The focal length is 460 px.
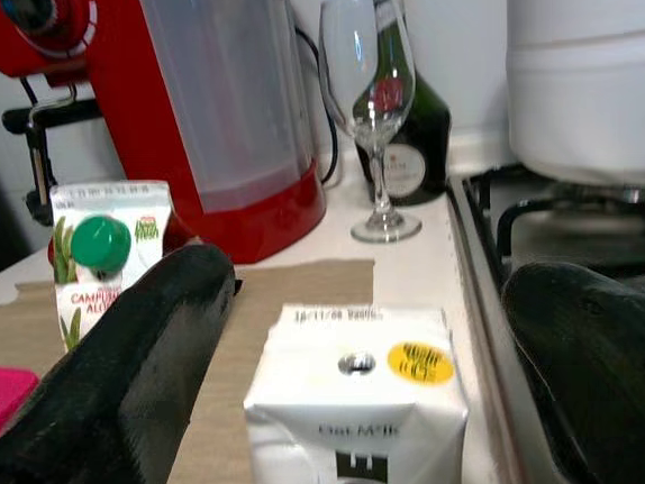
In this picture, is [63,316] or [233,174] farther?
[233,174]

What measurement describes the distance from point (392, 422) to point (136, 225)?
18.4cm

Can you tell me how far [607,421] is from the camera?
7.0 centimetres

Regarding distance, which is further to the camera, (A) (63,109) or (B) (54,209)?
(A) (63,109)

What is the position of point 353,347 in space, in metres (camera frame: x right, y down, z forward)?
(0.007, 0.024, 0.104)

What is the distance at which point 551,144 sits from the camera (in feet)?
1.022

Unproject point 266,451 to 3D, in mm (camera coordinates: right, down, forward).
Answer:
(-12, 46, 101)

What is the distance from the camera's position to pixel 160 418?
0.070 meters

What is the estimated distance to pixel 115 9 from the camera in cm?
32.7

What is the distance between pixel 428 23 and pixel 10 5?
0.366 m

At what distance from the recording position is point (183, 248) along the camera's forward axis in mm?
95

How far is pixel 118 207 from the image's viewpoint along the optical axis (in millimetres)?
234

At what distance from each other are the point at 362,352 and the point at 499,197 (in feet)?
1.095

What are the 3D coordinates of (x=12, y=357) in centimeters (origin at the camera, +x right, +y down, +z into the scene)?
(-19.9, 7.4, 29.9)

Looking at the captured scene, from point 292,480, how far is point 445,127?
38.4cm

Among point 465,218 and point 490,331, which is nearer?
point 490,331

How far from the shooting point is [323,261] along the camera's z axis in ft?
1.209

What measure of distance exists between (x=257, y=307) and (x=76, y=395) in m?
0.260

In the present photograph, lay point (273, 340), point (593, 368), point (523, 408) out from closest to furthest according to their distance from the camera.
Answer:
1. point (593, 368)
2. point (273, 340)
3. point (523, 408)

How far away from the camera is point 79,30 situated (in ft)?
1.103

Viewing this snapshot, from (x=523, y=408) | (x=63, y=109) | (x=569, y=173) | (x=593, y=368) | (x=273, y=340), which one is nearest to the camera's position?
(x=593, y=368)

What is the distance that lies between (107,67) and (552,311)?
0.365m

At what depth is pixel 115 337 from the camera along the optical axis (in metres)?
0.065
